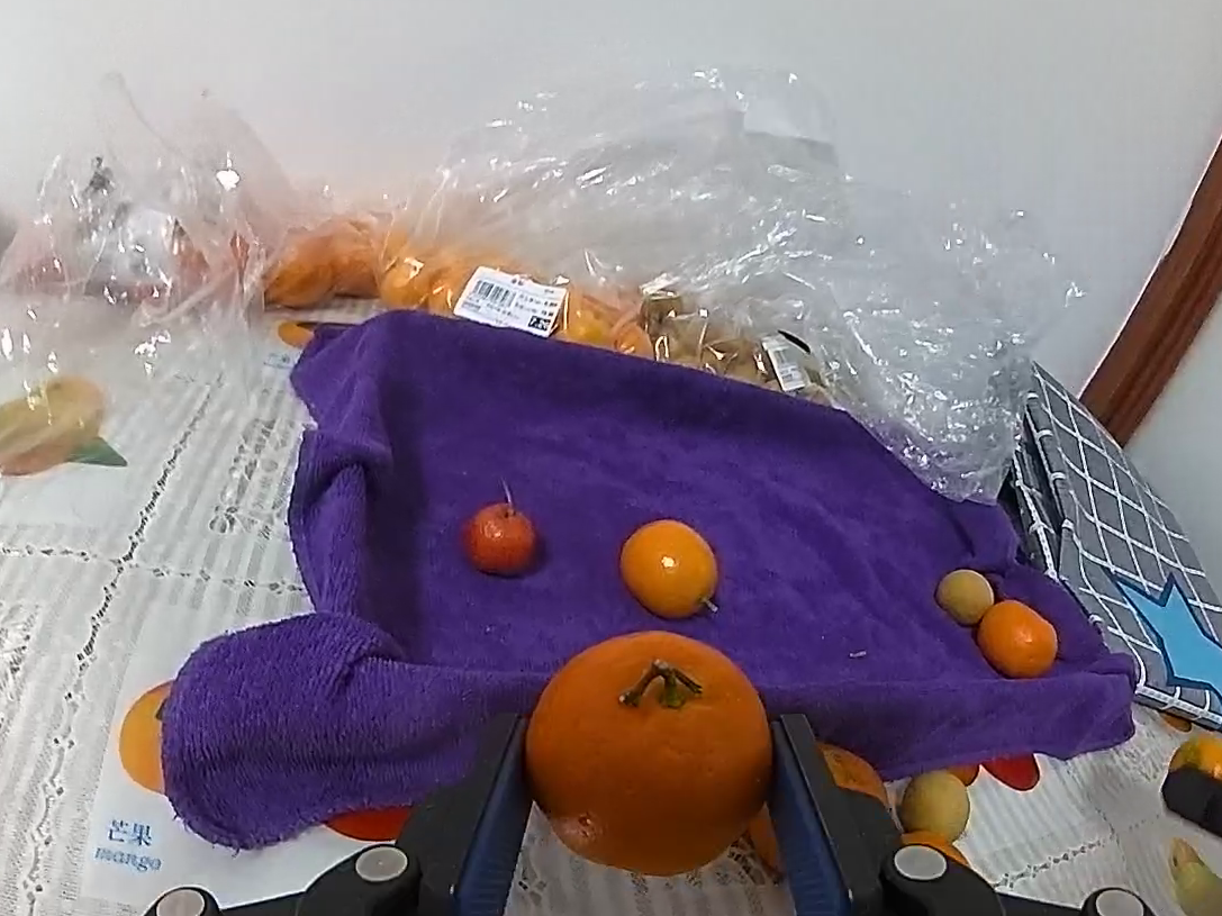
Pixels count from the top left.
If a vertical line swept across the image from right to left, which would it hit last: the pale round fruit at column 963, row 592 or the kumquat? the kumquat
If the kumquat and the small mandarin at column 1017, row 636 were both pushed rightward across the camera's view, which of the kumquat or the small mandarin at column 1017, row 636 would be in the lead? the small mandarin
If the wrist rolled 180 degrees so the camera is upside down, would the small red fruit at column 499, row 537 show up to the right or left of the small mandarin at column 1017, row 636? right
